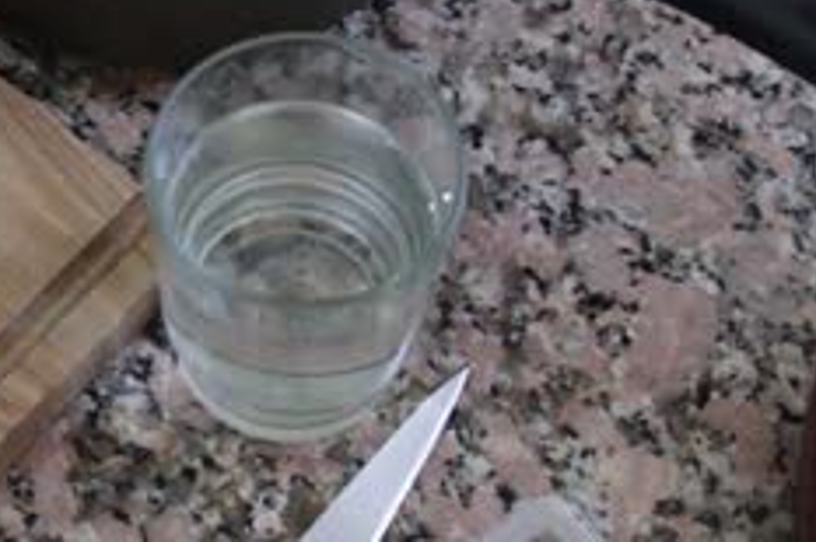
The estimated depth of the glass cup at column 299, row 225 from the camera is 91.3 centimetres.
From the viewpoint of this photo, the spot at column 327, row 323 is 84.6 centimetres away.
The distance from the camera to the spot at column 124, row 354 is 91.4 centimetres.
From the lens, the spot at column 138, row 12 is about 89.5 centimetres away.
